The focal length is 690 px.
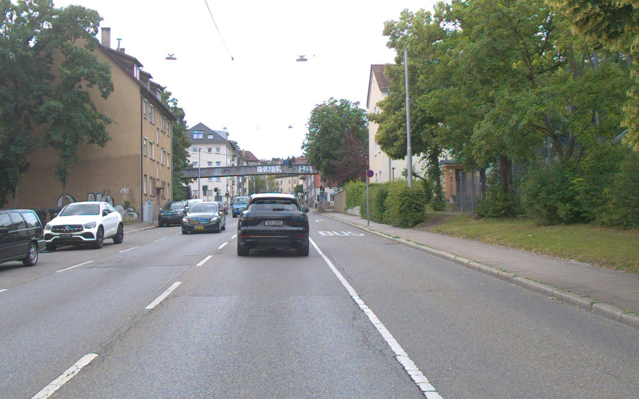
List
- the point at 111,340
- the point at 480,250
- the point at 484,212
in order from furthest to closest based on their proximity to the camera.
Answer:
the point at 484,212 → the point at 480,250 → the point at 111,340

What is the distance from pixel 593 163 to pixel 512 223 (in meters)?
5.32

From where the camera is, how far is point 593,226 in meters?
21.2

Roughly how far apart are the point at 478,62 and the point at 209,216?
15.1 metres

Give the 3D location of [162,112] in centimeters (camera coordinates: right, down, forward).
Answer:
(-1410, -741, 6130)

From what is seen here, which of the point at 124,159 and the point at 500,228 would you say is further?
the point at 124,159

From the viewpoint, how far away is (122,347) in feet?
23.8

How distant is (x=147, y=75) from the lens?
58355mm

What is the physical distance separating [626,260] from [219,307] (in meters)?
8.34

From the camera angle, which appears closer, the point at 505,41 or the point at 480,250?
the point at 480,250

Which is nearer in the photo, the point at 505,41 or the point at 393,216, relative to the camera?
the point at 505,41

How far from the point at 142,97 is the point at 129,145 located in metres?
3.79

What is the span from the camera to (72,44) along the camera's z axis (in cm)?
4783

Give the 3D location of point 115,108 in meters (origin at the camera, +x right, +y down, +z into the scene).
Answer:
(-15.35, -6.58, 51.36)

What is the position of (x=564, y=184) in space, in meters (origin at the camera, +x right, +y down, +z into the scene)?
(8.12, -0.48, 23.09)

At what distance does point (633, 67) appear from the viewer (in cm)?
1055

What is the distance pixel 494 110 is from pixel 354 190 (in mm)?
35272

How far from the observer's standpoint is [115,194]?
168ft

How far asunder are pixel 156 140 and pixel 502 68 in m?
39.0

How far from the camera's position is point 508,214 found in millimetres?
30707

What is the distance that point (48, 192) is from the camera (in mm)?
50861

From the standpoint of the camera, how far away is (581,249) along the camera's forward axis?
628 inches

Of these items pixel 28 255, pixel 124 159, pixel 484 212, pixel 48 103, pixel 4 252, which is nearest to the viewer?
pixel 4 252
